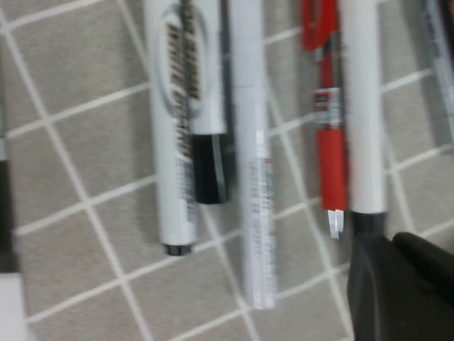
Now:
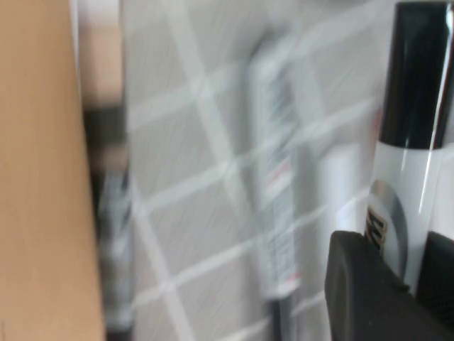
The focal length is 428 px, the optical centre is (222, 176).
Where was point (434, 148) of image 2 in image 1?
out of view
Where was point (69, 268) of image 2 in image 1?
out of view
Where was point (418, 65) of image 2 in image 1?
moved
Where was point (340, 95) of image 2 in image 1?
out of view
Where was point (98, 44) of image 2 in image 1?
out of view
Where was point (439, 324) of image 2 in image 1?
on the gripper
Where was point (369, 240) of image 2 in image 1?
on the gripper
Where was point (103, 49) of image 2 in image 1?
out of view
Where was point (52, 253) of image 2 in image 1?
out of view
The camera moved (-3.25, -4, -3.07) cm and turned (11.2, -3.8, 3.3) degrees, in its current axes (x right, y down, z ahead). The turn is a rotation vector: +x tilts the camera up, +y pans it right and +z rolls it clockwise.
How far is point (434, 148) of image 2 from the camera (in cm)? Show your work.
In image 1: out of view, so can't triangulate
Depth by eye ≈ 9.4 cm
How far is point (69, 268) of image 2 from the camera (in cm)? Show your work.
In image 1: out of view, so can't triangulate
Depth by eye ≈ 21.0 cm
